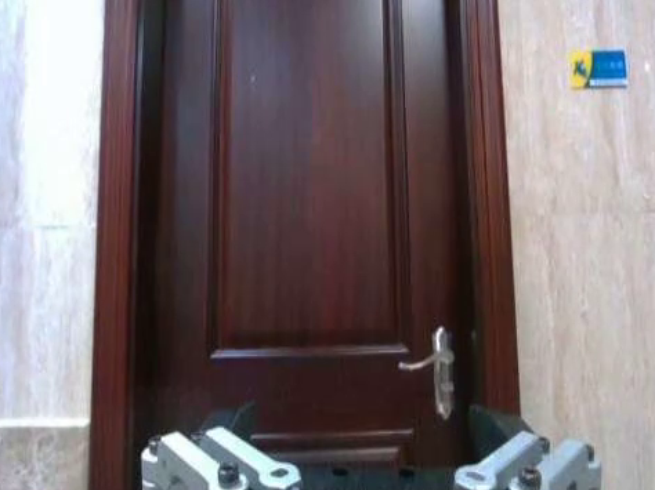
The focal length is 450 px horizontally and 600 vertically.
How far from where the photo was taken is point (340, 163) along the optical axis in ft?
3.437

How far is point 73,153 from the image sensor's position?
0.960 m

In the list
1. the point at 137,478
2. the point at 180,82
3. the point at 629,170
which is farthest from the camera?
the point at 180,82

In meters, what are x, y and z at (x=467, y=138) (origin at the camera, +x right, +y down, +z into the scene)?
(0.300, -0.170, 0.957)

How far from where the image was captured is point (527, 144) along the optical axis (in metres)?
0.942

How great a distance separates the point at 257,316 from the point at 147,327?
23.2 cm

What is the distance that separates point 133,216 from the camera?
3.058 feet

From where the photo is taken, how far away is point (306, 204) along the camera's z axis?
1036 millimetres

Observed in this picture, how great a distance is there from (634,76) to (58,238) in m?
1.240

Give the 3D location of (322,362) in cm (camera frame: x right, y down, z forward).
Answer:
(-0.9, 19.3, 98.5)

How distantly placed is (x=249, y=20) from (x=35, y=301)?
2.158ft

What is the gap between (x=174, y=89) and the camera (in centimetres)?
107.4

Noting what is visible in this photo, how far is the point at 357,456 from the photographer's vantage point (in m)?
0.952

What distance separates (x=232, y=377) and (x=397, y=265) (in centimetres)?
40.8

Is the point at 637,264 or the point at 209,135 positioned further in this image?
the point at 209,135

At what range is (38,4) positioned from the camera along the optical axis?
1015 mm

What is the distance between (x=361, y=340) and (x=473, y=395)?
25.0cm

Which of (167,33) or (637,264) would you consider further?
(167,33)

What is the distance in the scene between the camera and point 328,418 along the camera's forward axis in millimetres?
969

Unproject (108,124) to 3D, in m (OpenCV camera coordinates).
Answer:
(-0.451, -0.186, 0.950)

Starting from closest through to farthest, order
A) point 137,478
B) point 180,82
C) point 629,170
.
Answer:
point 137,478 → point 629,170 → point 180,82

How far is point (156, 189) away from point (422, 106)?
623 millimetres

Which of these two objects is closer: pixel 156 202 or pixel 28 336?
pixel 28 336
